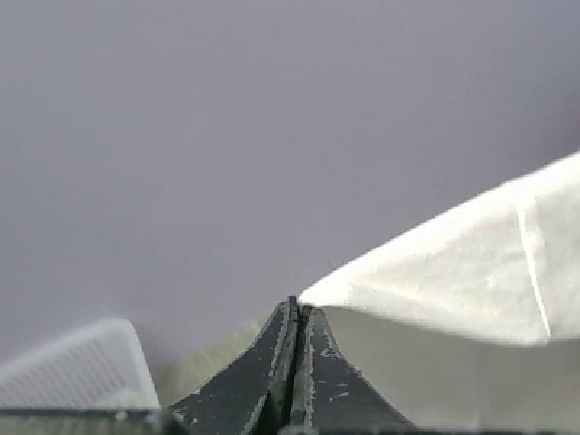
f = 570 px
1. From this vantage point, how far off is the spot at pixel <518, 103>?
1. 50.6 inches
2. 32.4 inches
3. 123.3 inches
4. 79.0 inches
2
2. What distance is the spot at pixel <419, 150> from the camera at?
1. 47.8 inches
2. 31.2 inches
2
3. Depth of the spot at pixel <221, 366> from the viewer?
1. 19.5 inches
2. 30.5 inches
2
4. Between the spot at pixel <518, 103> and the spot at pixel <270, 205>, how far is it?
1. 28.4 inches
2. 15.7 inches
2
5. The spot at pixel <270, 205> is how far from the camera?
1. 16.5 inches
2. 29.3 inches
2
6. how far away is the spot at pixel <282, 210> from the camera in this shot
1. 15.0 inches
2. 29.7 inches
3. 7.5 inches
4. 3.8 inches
2
